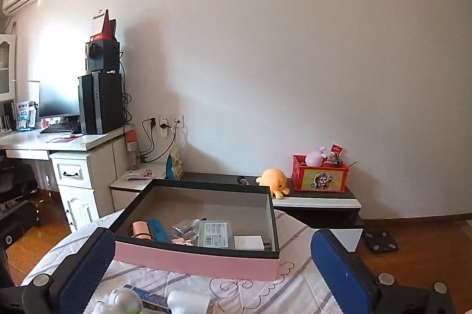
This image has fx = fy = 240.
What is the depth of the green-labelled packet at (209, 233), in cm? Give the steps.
Physical size ≈ 5.9 cm
Edge pixels: (198, 233), (232, 234)
Apparent size = √((232 − 198)² + (234 − 233)²) = 34 px
Depth = focal length × physical size / apparent size = 240 × 5.9 / 34 = 41.6 cm
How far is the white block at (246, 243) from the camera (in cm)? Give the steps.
Physical size ≈ 4.9 cm
Edge pixels: (234, 243), (263, 243)
Apparent size = 263 − 234 = 29 px
Depth = focal length × physical size / apparent size = 240 × 4.9 / 29 = 40.6 cm
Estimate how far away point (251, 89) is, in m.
1.411
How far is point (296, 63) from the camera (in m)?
1.320
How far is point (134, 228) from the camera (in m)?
0.388
